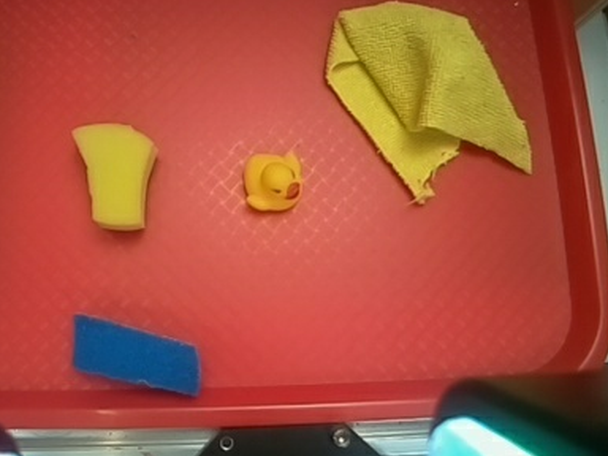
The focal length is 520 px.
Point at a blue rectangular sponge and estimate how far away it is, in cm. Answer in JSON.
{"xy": [133, 353], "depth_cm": 26.7}
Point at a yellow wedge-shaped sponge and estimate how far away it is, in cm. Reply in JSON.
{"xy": [117, 173], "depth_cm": 27.2}
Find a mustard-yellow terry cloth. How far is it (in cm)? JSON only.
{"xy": [431, 91], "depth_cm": 27.1}
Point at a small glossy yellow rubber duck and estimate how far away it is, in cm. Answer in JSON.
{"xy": [274, 181], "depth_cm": 27.6}
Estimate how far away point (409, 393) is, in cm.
27.6
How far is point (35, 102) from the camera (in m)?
0.306
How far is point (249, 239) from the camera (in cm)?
29.6
